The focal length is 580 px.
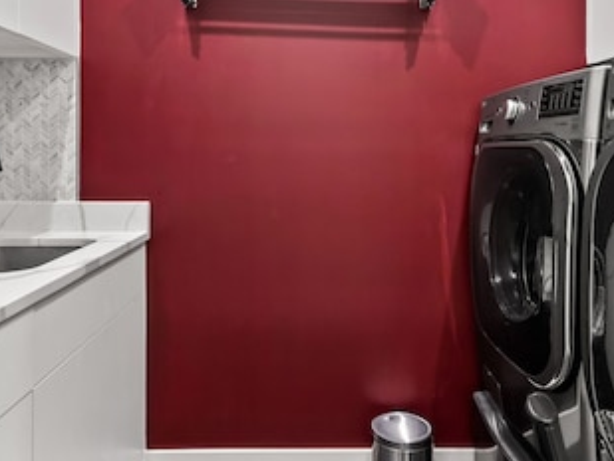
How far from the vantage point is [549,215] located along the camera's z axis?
51.1 inches

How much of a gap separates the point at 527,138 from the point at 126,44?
50.7 inches

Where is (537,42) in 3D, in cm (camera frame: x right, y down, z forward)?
(78, -64, 188)

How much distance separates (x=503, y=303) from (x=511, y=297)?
3 centimetres

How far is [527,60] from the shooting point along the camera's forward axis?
188 cm

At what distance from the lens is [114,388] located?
165 centimetres

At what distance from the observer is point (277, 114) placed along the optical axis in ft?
6.18

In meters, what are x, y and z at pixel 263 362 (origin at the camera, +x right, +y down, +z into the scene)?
(-0.14, 0.43, 2.00)

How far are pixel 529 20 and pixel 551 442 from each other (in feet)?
4.26

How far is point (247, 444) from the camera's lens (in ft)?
6.64

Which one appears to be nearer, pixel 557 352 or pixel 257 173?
pixel 557 352

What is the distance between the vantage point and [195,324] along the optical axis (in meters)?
1.98

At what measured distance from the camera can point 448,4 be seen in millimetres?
1843

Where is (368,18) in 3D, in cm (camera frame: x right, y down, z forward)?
(21, -70, 183)

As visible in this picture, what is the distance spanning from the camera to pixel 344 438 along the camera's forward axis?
6.64ft

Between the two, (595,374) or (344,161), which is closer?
(595,374)

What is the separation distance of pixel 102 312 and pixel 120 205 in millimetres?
475

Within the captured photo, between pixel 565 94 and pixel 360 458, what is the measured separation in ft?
4.44

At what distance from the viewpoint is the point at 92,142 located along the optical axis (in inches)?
74.7

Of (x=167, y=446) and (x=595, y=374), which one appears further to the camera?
(x=167, y=446)

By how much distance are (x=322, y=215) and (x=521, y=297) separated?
0.68 meters
